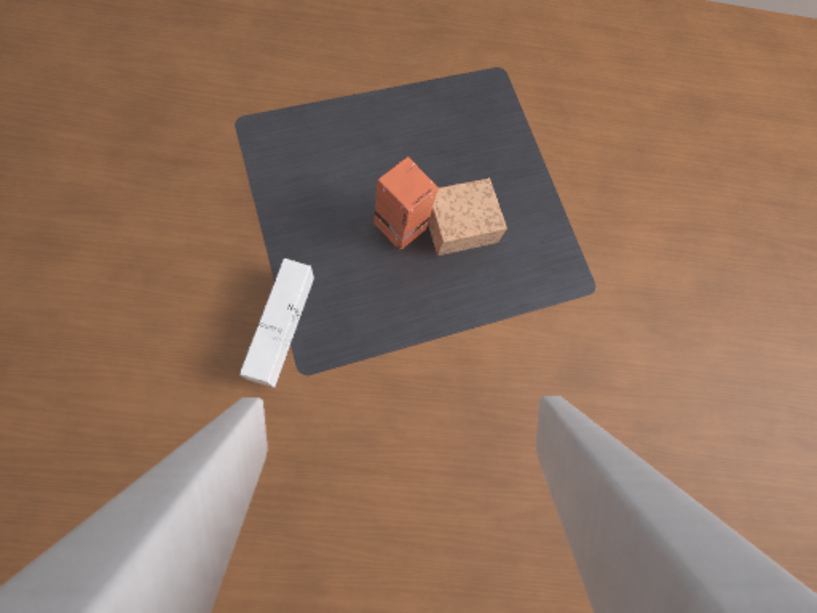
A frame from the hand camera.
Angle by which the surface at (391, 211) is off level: 90 degrees
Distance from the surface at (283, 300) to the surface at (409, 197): 14cm
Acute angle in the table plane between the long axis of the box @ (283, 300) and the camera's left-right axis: 74 degrees
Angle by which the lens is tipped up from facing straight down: 17 degrees
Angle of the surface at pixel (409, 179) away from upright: 90 degrees
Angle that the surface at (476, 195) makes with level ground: 0 degrees
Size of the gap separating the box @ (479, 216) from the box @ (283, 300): 12cm
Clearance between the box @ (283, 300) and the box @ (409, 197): 8cm
